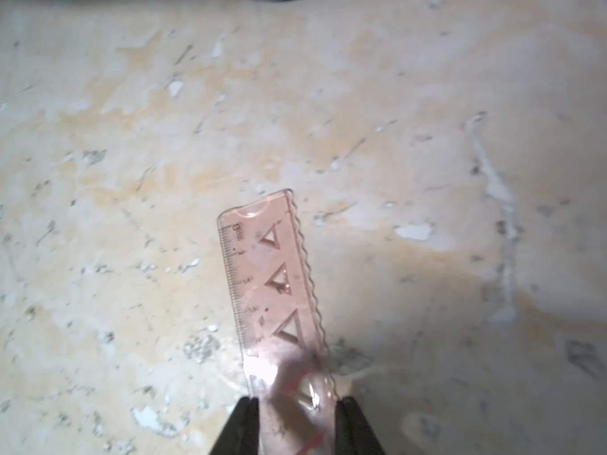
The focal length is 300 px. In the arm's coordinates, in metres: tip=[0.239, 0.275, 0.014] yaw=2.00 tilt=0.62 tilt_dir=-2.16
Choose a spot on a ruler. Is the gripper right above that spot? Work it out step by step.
Ruler: at (276, 315)
Spot straight below the gripper: (300, 403)
Error right in the image ≈ -0.009 m
Error up in the image ≈ 0.027 m
Image right, in the arm's axes = (cos(yaw), sin(yaw)) = (cos(2.00), sin(2.00)) = (-0.416, 0.909)
Image up, in the arm's axes = (-sin(yaw), cos(yaw)) = (-0.909, -0.416)
Move = error right · image right + error up · image up = -0.009 · (-0.416, 0.909) + 0.027 · (-0.909, -0.416) = (-0.021, -0.019) m
Goal = tip + move = (0.239, 0.275) + (-0.021, -0.019) = (0.218, 0.256) m
Distance to move = √((-0.021)² + (-0.019)²) = 0.028 m
Lined up (within 0.02 m)? 0.028 ≥ 0.02, so no
